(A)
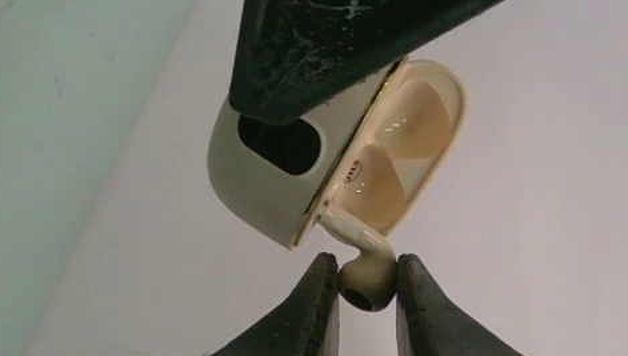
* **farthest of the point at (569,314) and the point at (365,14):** The point at (569,314).
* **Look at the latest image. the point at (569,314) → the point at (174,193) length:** 55.6 cm.
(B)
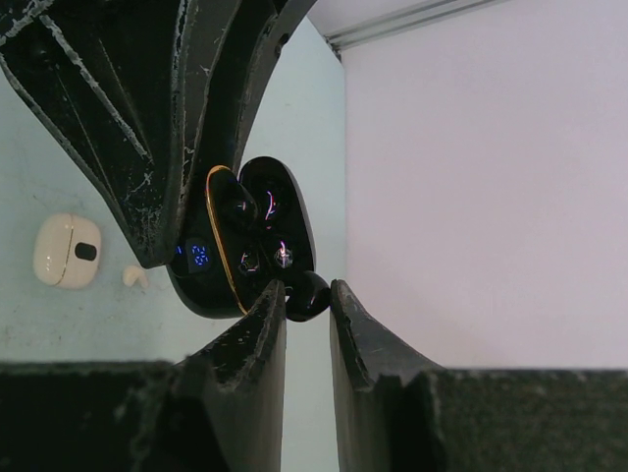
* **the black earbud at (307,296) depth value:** 14.3 cm.
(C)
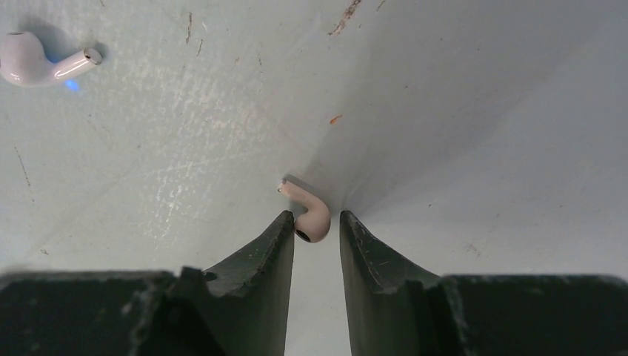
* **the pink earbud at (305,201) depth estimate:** 14.4 cm.
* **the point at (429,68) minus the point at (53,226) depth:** -5.9 cm.
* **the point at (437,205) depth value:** 14.4 cm.
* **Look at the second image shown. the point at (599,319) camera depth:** 62.3 cm.
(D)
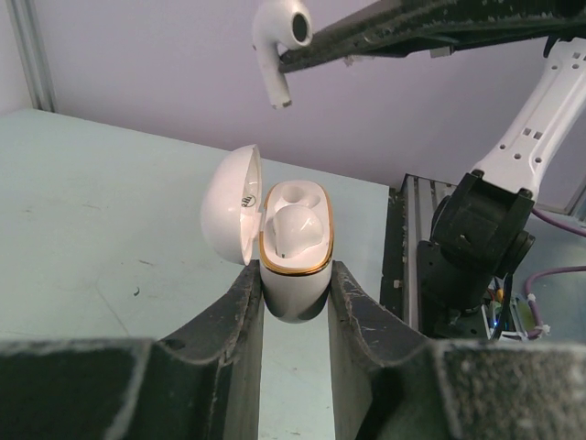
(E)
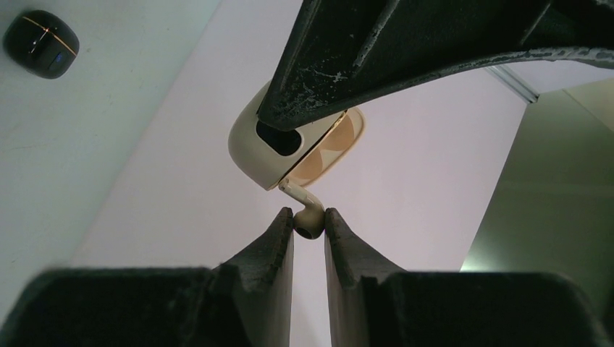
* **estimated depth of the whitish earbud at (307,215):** 13.7 cm.
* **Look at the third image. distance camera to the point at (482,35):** 10.3 cm.
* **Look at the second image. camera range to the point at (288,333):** 60.9 cm.
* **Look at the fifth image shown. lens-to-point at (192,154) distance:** 70.4 cm.
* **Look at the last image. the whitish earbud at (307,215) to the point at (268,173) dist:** 2.5 cm.
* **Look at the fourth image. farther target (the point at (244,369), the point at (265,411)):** The point at (265,411).
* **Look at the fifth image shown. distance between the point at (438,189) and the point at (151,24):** 76.1 cm.
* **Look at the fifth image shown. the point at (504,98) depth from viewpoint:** 90.9 cm.
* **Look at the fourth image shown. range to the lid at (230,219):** 10.7 cm.
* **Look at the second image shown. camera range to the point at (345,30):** 91.3 cm.
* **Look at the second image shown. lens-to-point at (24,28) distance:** 11.4 cm.
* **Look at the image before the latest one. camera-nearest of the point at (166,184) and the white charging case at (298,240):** The white charging case at (298,240).
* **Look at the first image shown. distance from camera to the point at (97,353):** 73.7 cm.
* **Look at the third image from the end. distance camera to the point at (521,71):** 10.8 cm.
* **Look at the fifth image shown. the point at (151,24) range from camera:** 42.2 cm.
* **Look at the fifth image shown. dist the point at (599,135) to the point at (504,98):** 80.0 cm.
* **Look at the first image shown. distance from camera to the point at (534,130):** 77.0 cm.
